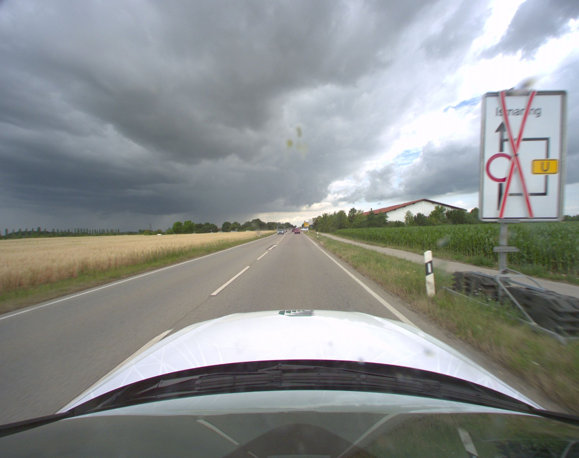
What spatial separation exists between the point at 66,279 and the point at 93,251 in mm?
3764

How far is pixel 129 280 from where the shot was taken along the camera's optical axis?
7.23m

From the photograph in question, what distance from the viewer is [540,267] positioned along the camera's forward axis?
7385 mm

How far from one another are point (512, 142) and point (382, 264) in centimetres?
462

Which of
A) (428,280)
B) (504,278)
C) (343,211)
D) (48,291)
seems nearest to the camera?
(428,280)

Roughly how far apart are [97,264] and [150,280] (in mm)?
3591

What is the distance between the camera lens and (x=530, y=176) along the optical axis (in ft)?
11.4

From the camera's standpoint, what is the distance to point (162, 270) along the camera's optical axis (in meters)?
9.23

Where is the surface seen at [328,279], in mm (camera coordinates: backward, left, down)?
(-6570, -1065, 1539)

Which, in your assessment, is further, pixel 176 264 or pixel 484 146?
pixel 176 264

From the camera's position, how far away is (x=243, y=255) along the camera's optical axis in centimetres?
1347

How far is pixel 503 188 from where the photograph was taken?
346cm

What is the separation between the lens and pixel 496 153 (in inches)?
138

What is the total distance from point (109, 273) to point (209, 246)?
422 inches

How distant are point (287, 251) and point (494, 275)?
10434mm

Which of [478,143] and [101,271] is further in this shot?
[101,271]

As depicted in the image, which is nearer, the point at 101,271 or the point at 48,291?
the point at 48,291

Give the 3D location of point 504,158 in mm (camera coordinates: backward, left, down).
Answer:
(-3501, -3411, -1099)

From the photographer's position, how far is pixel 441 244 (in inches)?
543

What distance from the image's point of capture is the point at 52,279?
7162 mm

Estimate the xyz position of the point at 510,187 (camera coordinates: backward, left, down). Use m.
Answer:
(-3.49, -3.50, -0.64)

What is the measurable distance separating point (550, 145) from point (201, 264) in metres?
11.2

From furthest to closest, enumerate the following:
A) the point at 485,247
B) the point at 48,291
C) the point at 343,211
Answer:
the point at 343,211 > the point at 485,247 > the point at 48,291
